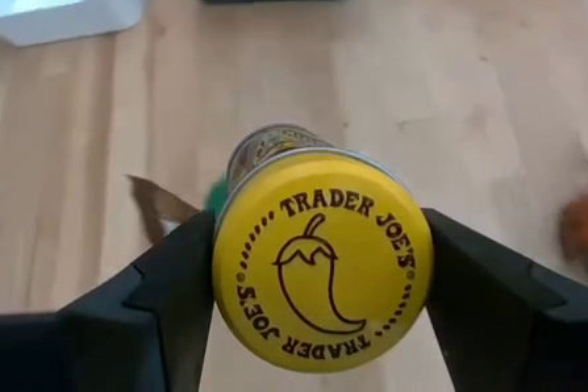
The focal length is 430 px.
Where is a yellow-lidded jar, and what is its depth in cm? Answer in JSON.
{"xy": [322, 249], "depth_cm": 9.0}
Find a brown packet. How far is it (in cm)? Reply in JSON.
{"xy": [165, 209], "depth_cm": 28.6}
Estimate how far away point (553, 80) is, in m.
0.367
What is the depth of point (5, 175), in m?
0.442
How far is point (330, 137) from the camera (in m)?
0.387
